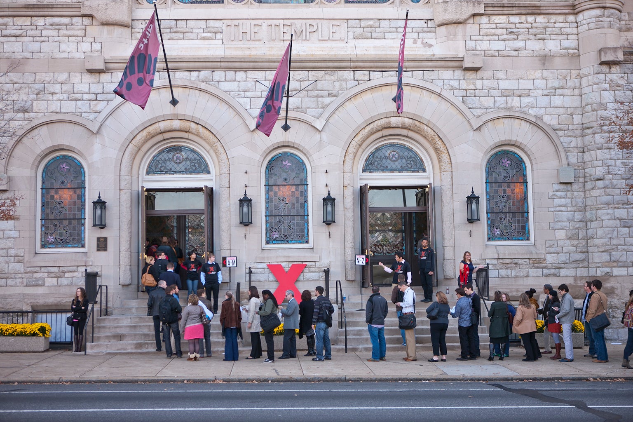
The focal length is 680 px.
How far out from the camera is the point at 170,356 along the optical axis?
15023mm

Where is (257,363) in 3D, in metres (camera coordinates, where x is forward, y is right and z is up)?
(14.27, -1.23, -3.19)

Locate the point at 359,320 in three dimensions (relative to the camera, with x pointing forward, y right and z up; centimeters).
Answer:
(1686, 107, -271)

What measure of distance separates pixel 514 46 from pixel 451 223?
5296mm

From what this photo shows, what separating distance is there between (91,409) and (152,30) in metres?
9.90

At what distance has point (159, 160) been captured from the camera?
19297 millimetres

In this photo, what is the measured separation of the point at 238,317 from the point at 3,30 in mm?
10717

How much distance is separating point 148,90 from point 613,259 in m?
12.7

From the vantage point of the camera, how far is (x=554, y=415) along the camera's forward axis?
357 inches

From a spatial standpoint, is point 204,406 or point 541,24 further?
point 541,24

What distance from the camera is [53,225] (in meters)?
18.5

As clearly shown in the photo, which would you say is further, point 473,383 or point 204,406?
point 473,383

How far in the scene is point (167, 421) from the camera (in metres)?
8.56

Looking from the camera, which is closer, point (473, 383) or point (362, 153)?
point (473, 383)

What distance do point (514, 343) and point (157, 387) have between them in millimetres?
9352

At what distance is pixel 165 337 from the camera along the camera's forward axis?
14.9 m

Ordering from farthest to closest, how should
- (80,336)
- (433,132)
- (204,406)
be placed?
1. (433,132)
2. (80,336)
3. (204,406)

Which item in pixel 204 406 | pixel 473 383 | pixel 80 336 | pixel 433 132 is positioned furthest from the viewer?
pixel 433 132

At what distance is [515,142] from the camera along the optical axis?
18969 mm

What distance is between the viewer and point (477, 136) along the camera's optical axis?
18.9m

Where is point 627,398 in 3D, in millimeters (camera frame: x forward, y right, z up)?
(10336, 4698, -2834)

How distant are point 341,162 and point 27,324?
29.5ft

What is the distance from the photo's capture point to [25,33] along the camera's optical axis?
18.6m
